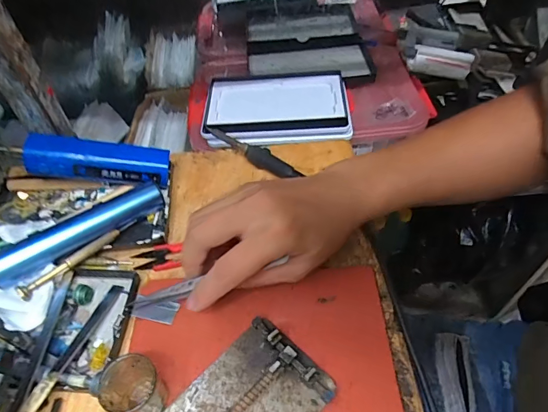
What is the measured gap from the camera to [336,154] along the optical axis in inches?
17.83

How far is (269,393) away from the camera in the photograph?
29.1 centimetres

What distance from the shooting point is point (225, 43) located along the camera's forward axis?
0.685 metres

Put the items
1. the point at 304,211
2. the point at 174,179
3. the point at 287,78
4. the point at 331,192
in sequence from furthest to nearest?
the point at 287,78 → the point at 174,179 → the point at 331,192 → the point at 304,211

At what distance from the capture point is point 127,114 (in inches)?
28.99

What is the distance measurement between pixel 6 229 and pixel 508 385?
52.6 cm

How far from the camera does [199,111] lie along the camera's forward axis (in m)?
0.542

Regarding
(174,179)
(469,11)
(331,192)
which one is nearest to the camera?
(331,192)

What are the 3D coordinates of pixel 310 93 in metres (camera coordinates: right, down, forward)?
(0.048, -0.147, 0.530)

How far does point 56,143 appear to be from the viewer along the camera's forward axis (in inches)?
14.96

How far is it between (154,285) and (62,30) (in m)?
0.856

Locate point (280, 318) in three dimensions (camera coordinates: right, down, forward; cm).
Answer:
(0.5, 9.2, 32.8)

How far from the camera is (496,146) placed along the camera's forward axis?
0.348 meters

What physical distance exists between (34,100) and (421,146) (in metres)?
0.347

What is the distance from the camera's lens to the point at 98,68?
0.691 m

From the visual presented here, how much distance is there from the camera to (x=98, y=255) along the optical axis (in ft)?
1.224

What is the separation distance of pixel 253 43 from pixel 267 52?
0.025 meters

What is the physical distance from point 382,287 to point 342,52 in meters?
0.395

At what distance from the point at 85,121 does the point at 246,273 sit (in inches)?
17.38

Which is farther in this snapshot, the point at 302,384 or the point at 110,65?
the point at 110,65

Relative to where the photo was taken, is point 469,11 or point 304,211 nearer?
point 304,211

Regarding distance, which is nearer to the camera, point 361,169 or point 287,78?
point 361,169

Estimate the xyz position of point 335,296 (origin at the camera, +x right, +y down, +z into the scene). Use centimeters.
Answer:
(5.1, 7.6, 33.8)
